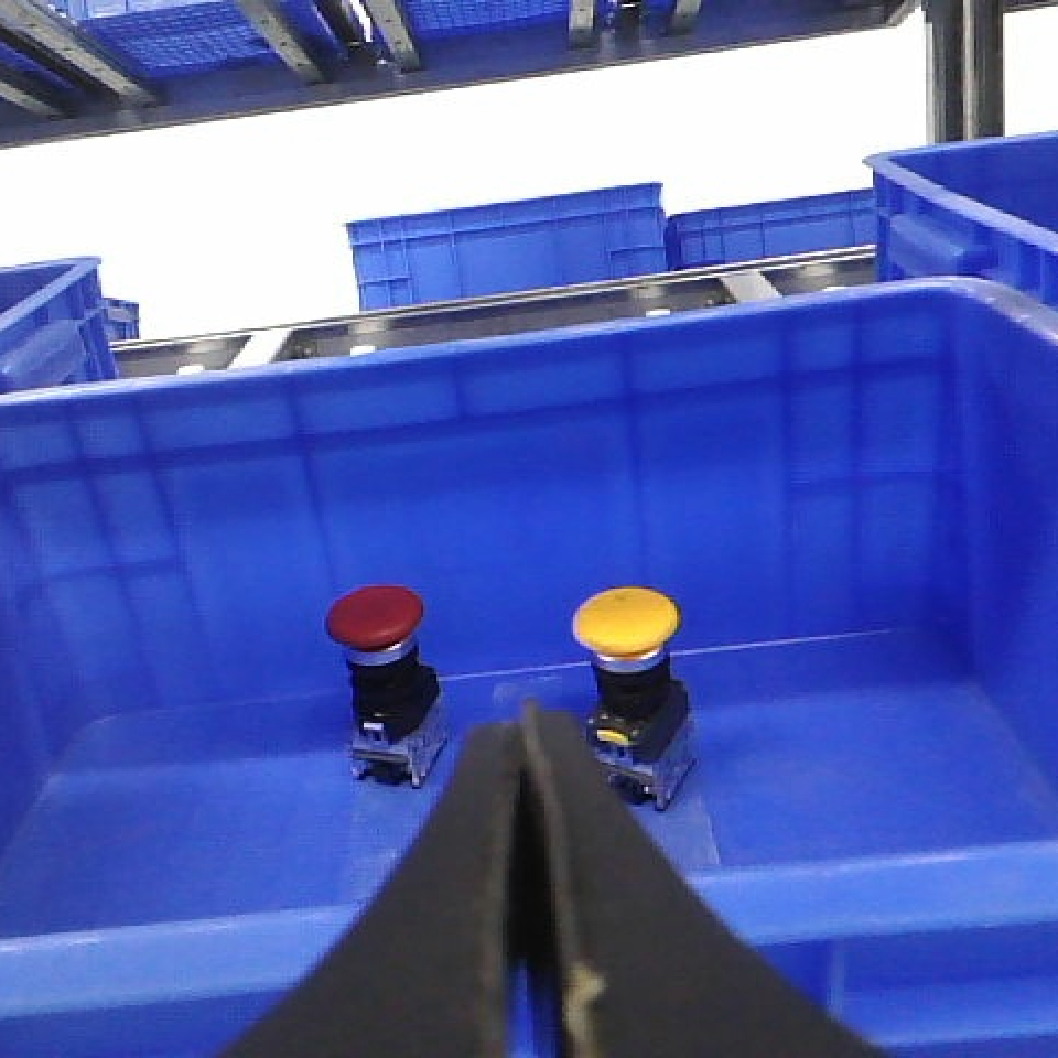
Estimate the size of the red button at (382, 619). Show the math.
True size ≈ 3.8 cm
Opposite edges: (327, 619), (422, 619)
Size in the image = 422 - 327 = 95 px
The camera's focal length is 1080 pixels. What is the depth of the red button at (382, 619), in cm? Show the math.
Distance from the camera = focal length * true size / size in the image = 1080 * 3.8 / 95 = 43.2 cm
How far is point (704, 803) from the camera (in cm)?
42.3
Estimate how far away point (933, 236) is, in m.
0.61
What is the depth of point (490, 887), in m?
0.08
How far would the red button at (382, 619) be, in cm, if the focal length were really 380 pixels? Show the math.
Distance from the camera = focal length * true size / size in the image = 380 * 3.8 / 95 = 15.2 cm
